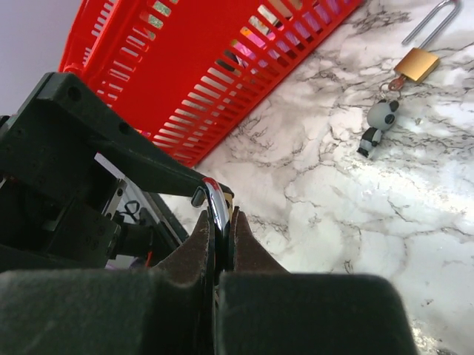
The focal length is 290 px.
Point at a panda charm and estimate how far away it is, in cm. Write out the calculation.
Position in the image: (382, 114)
Edge pixels: (362, 154), (389, 100)
Size in the image = sqrt((389 - 362)**2 + (154 - 100)**2) = 60 px
Physical size ~ 5.7 cm
Distance = focal length * physical size / size in the image = 290 * 5.7 / 60 = 27.6 cm
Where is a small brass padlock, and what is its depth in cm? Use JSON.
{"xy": [418, 63], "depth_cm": 26.9}
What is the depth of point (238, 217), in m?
0.132
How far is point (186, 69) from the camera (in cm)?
35.5
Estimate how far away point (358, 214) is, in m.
0.287
